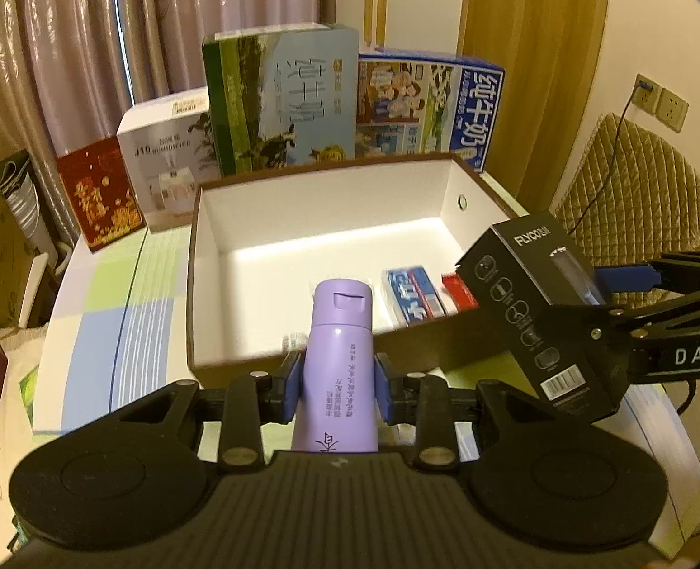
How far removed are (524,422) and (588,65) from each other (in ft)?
3.365

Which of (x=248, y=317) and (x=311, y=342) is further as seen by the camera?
(x=248, y=317)

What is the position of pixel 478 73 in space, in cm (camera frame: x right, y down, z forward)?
(22.1, -35.6, 46.0)

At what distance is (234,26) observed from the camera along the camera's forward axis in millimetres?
897

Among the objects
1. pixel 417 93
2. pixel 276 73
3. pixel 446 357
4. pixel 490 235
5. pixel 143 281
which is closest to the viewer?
pixel 490 235

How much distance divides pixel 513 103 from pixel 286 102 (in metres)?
0.561

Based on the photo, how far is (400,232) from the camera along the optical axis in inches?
19.11

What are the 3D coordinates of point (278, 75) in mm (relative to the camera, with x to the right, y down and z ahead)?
(-89, -265, 361)

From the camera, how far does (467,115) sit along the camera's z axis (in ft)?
1.708

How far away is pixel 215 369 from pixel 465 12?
69.4 cm

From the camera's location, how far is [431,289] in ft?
1.231

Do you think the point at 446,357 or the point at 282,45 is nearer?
the point at 446,357

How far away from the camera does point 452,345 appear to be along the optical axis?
0.286 metres

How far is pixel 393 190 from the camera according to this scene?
44.6cm

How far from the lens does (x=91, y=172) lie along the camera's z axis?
1.163ft

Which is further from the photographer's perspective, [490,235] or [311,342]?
[490,235]

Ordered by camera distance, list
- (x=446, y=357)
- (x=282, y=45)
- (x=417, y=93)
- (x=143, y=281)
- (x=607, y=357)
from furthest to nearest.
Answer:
(x=417, y=93) → (x=143, y=281) → (x=282, y=45) → (x=446, y=357) → (x=607, y=357)

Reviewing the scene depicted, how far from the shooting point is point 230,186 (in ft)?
1.214

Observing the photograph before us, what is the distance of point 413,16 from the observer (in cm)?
59.5

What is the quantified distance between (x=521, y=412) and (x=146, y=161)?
486 millimetres

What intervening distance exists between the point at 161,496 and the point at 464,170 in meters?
0.457

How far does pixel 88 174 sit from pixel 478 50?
72.2 cm

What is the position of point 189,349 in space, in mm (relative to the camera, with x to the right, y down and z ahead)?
(-112, 46, 214)
